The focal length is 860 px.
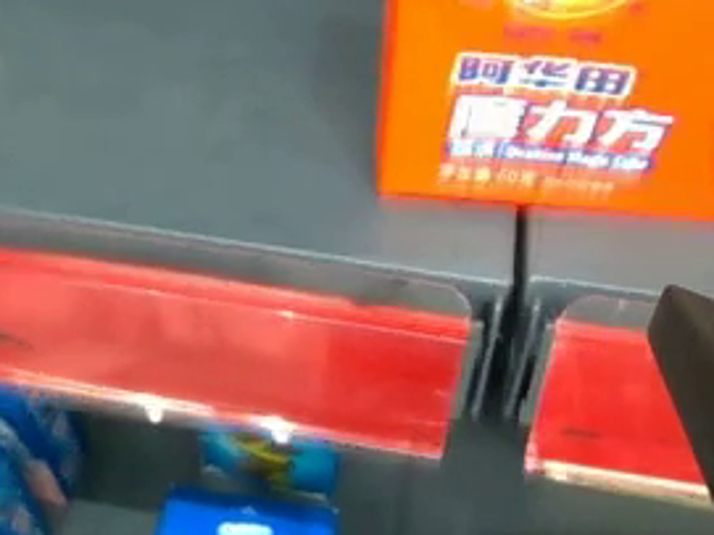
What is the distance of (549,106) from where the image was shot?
0.686 ft

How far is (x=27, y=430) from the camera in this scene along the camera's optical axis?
0.529 metres

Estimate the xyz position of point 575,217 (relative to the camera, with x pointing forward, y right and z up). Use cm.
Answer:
(23.2, 5.5, 1.3)

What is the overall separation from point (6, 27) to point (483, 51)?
6.47 inches

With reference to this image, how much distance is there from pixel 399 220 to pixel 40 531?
44.0 cm

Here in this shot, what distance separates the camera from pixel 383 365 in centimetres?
22.0

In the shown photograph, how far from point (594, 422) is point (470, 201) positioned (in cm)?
6.5

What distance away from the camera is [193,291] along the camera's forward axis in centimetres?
21.6

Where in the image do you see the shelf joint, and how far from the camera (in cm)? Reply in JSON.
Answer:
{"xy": [515, 351], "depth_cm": 22.7}

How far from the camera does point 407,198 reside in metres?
0.237

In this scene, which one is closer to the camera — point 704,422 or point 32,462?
point 704,422

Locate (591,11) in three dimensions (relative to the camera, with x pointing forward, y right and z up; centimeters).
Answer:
(19.0, 4.8, 5.3)

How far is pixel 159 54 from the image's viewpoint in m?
0.271

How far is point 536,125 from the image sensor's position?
21.3cm

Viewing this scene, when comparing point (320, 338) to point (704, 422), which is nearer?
point (704, 422)

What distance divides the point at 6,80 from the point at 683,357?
218 millimetres

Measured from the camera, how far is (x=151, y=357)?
22.8cm

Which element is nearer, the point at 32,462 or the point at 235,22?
the point at 235,22
